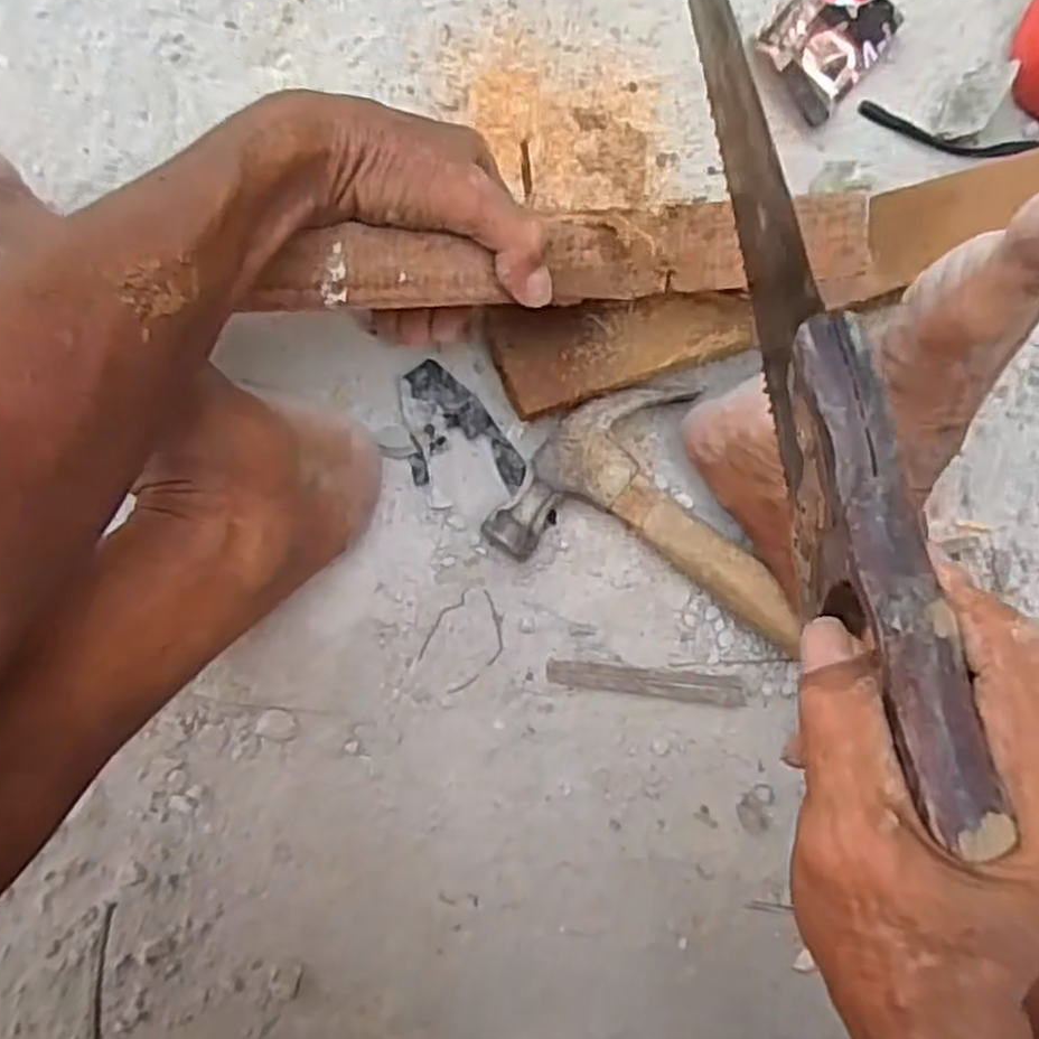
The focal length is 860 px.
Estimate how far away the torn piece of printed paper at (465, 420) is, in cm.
45.3
